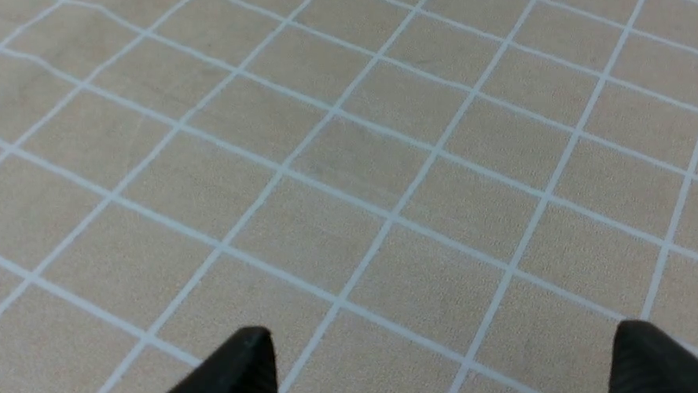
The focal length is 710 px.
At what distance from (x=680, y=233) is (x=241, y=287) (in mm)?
163

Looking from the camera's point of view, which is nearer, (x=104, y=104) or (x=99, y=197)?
(x=99, y=197)

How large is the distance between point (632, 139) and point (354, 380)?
0.512ft

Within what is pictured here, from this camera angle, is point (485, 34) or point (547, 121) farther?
point (485, 34)

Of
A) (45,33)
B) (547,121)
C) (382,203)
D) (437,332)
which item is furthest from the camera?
(45,33)

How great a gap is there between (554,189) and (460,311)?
0.223 ft

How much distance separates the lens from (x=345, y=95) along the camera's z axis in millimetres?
306

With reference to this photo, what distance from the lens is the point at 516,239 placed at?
10.25 inches

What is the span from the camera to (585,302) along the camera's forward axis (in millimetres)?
244

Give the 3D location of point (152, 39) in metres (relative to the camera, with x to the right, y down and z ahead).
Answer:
(-0.087, -0.070, 0.327)

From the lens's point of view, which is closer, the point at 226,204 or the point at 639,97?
the point at 226,204

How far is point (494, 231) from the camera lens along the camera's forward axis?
263 millimetres

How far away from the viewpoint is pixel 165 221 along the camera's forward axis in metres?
0.27

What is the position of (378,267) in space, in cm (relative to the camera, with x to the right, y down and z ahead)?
(1.1, 2.5, 25.4)

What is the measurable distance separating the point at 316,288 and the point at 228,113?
0.300 ft

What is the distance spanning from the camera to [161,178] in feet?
0.92

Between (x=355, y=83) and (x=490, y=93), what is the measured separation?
0.06 metres

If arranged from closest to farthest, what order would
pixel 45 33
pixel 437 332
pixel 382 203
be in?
1. pixel 437 332
2. pixel 382 203
3. pixel 45 33

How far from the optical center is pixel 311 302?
246 mm

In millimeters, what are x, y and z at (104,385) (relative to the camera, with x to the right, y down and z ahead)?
(-74, 58, 230)

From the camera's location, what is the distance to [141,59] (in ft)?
1.05

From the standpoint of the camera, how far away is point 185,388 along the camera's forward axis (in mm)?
96

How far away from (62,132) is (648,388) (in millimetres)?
254
